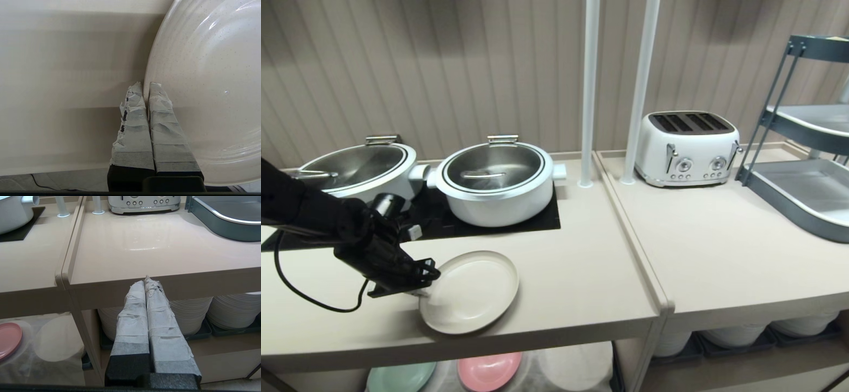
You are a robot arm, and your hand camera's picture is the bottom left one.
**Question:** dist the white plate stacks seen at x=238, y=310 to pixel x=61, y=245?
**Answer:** Going straight from the white plate stacks seen at x=238, y=310 to pixel x=61, y=245 covers 75.5 cm.

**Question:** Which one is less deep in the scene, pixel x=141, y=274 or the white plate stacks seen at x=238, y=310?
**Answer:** Comparing pixel x=141, y=274 and the white plate stacks seen at x=238, y=310, the smaller distance from the camera belongs to pixel x=141, y=274.

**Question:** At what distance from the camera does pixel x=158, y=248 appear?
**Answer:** Pixel x=158, y=248 sits 53.0 cm from the camera.

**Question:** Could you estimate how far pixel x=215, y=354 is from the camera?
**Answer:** The depth of pixel x=215, y=354 is 79.5 cm.

